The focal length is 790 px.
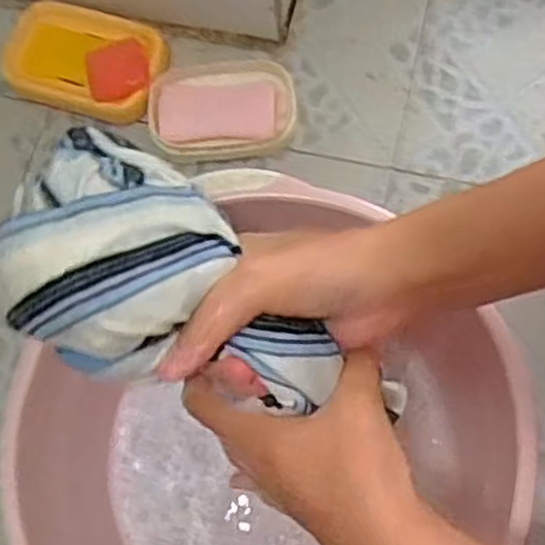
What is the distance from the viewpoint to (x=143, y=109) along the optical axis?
651 millimetres

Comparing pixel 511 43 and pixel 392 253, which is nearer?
pixel 392 253

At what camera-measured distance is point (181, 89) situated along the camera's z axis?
644 mm

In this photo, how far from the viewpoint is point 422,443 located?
1.854ft

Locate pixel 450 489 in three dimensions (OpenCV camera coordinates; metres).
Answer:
(0.121, 0.148, 0.537)

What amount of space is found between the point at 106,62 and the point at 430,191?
11.12 inches

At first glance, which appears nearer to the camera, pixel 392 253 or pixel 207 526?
pixel 392 253

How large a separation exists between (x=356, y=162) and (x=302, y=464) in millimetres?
349

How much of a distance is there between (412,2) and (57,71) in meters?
0.311

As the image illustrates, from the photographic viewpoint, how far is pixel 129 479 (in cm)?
56.8

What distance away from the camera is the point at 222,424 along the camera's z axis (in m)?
0.386

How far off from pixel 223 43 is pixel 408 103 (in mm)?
168

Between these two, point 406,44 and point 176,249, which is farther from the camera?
point 406,44

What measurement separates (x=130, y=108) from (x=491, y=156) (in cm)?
29.9

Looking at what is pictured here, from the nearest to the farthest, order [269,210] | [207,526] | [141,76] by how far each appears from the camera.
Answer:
[269,210] → [207,526] → [141,76]

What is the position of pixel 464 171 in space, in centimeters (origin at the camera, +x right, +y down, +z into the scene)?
(15.6, -8.2, 63.1)

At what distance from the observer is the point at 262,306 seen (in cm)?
33.6

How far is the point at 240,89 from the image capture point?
64.8 cm

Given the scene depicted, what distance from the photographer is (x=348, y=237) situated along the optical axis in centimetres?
33.9

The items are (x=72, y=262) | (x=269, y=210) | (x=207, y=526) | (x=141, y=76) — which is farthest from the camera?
(x=141, y=76)

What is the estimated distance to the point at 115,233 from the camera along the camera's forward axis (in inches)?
12.79

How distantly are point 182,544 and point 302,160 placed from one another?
0.306m

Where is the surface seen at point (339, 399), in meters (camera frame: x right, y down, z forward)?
(0.031, 0.058, 0.361)
